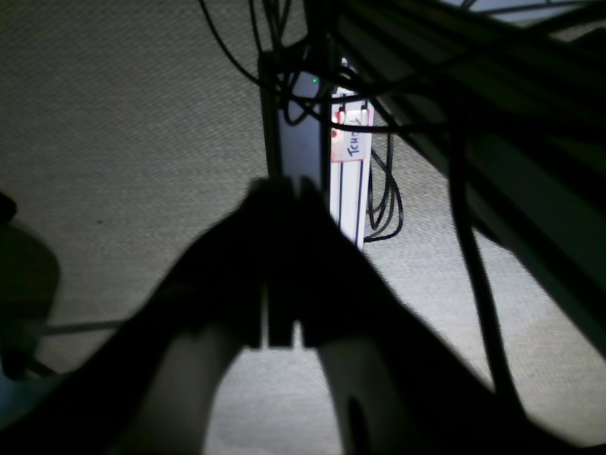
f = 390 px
<question>Am I right that point 300,158 is closer to the camera than point 50,302, or not?</question>
<answer>yes</answer>
<question>How far away from the viewer does point 40,247 sit? Round it.</question>
<answer>roughly 72 centimetres</answer>
<question>the camera and point 68,230 less than 40 centimetres apart?</question>
<answer>no</answer>
<question>Which one is farther, camera-wise: point 129,299 or point 212,48?</question>
<answer>point 129,299</answer>
<question>Guess how far point 232,127 is from the lens. Round it.</question>
<answer>roughly 62 centimetres</answer>
